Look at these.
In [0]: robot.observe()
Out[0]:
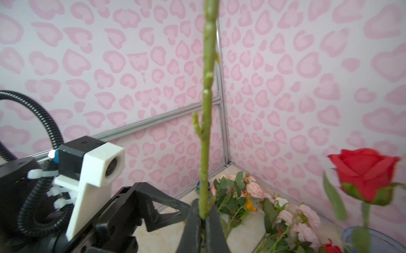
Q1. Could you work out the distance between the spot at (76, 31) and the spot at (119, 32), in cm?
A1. 12.4 cm.

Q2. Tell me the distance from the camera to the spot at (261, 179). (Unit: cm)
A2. 75.8 cm.

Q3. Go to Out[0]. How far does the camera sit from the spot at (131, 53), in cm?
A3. 54.7 cm.

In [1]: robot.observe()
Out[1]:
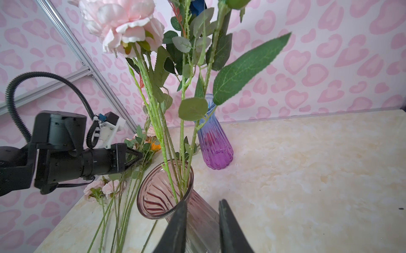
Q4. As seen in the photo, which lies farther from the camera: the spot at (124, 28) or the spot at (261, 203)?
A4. The spot at (261, 203).

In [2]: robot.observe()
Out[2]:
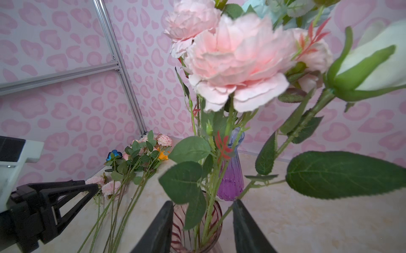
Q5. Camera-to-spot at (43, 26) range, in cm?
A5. 51.1 cm.

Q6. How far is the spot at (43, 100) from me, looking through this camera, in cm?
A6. 53.4 cm.

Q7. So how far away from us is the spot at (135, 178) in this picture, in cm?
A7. 58.2 cm.

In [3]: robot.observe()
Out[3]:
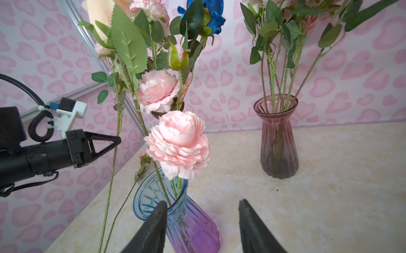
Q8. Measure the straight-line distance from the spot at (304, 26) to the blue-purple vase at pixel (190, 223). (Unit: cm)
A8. 42.0 cm.

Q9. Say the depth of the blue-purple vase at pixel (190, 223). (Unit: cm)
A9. 26.7 cm.

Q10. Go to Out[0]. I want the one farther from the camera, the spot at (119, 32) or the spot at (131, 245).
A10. The spot at (119, 32).

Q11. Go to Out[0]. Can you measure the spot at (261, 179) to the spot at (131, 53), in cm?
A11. 82.0 cm.

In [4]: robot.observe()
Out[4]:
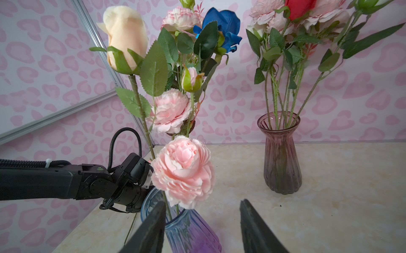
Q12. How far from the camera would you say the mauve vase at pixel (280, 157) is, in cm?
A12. 37.8 cm.

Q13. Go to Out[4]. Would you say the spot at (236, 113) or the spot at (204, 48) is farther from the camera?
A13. The spot at (236, 113).

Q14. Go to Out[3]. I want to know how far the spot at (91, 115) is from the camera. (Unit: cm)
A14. 72.8 cm.

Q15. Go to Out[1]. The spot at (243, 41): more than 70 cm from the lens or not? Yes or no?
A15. No.

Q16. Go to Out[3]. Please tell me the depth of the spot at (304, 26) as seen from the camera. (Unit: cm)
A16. 27.8 cm.

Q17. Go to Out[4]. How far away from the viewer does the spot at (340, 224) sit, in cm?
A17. 32.3 cm.

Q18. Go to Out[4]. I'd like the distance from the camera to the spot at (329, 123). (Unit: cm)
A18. 52.2 cm.

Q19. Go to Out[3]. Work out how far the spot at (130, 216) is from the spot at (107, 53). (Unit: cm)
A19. 51.4 cm.

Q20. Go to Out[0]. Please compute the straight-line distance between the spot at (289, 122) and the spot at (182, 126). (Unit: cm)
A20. 47.9 cm.

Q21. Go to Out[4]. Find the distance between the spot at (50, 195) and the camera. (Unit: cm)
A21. 27.5 cm.

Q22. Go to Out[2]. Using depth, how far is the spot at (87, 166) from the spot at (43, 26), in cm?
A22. 55.5 cm.

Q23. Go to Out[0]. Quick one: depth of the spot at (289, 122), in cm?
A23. 55.1 cm.

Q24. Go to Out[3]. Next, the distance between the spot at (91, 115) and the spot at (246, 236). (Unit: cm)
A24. 88.7 cm.

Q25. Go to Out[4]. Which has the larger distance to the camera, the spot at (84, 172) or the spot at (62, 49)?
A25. The spot at (62, 49).

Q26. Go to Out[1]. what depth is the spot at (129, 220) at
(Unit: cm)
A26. 44.6 cm.

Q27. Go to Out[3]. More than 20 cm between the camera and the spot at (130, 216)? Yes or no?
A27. Yes.

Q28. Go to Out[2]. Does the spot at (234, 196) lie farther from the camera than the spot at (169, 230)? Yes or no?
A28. Yes.

